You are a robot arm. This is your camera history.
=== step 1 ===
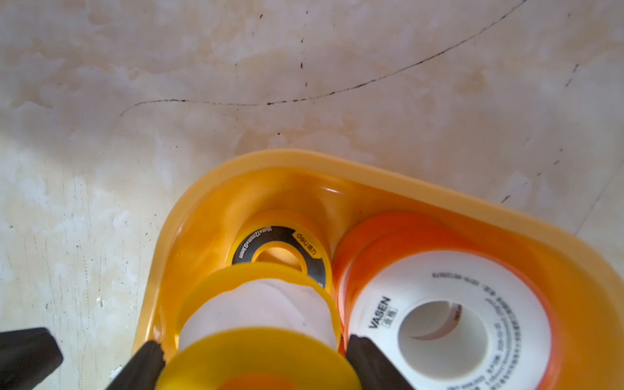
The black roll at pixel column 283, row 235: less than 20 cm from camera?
Yep
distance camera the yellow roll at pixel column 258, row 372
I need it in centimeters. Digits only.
8.2
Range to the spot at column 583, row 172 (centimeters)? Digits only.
17.5
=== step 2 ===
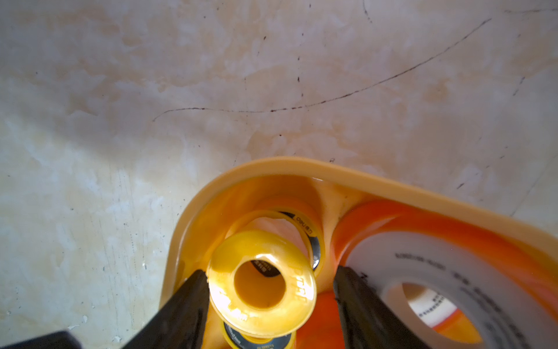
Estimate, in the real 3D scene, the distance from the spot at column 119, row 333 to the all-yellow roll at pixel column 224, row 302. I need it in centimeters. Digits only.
17.2
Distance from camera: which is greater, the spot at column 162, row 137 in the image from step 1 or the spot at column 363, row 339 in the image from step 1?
spot at column 162, row 137 in the image from step 1
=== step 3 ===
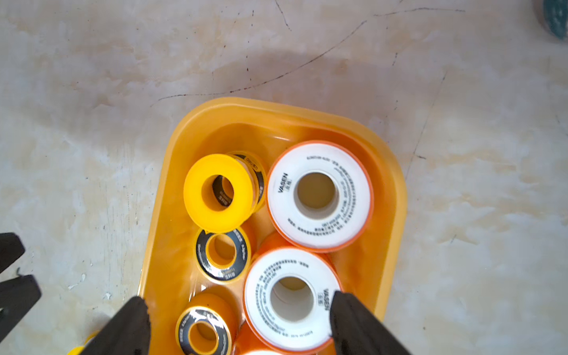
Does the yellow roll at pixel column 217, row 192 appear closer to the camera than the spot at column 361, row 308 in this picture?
Nope
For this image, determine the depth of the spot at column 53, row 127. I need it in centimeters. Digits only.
26.5
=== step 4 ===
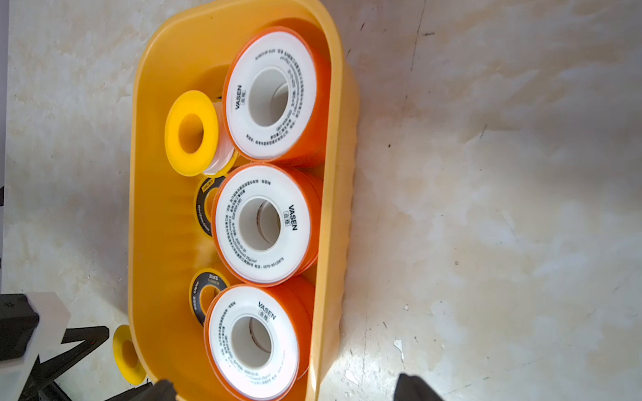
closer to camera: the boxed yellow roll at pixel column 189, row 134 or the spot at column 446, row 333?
spot at column 446, row 333
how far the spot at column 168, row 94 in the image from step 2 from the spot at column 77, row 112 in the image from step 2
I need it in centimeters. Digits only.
7.7
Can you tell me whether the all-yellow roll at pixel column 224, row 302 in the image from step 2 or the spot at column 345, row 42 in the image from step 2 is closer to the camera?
all-yellow roll at pixel column 224, row 302 in the image from step 2
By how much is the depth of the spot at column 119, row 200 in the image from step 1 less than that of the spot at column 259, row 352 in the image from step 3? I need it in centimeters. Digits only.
3.6
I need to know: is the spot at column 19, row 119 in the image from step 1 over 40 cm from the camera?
Nope
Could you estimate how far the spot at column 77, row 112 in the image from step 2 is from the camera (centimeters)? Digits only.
14.8
